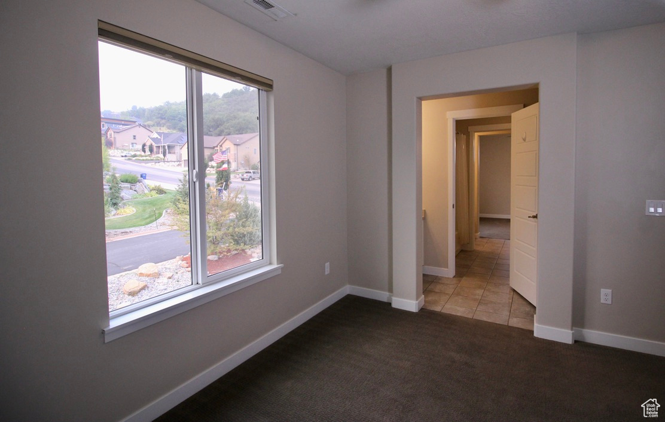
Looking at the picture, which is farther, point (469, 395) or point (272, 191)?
point (272, 191)

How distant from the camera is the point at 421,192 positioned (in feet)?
12.4

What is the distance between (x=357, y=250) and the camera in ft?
13.8

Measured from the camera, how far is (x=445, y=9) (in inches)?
97.3

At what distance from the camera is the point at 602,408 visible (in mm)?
2176

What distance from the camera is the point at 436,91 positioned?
346cm

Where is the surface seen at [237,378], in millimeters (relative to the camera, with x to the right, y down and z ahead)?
(-680, 1192, 2557)

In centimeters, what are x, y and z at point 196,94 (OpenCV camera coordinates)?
(-93, -80, 246)

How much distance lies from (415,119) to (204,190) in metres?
2.18

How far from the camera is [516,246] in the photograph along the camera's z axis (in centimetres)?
419

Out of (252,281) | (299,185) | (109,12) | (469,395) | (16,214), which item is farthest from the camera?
(299,185)

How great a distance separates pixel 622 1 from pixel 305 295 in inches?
131

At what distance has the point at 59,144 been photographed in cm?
170

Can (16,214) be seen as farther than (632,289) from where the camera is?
No

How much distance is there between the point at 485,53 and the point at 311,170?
1916mm

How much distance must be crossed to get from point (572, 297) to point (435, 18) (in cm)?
253

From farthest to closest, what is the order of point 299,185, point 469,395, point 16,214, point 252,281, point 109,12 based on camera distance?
1. point 299,185
2. point 252,281
3. point 469,395
4. point 109,12
5. point 16,214

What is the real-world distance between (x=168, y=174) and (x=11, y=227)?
2.94 feet

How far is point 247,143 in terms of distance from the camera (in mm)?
2939

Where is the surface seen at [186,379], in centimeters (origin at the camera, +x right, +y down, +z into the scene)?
(-95, 110, 234)

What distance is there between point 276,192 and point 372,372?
1626mm

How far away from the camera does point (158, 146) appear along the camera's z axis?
2.25 m
